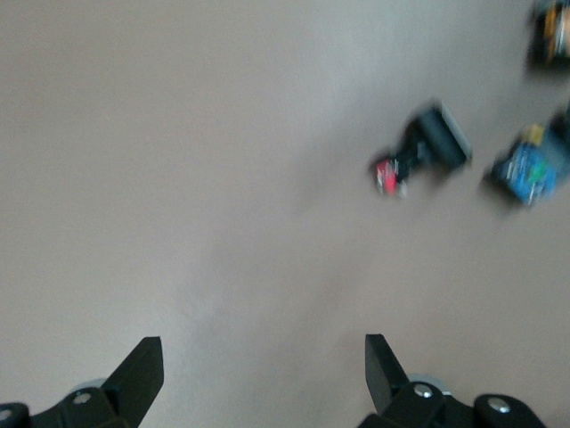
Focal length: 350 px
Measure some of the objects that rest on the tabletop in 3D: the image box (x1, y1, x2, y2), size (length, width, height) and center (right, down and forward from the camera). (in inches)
1. black and red toy: [375, 103, 471, 196]; [2.5, 1.8, 1.3]; [3.6, -1.7, 9.8] in

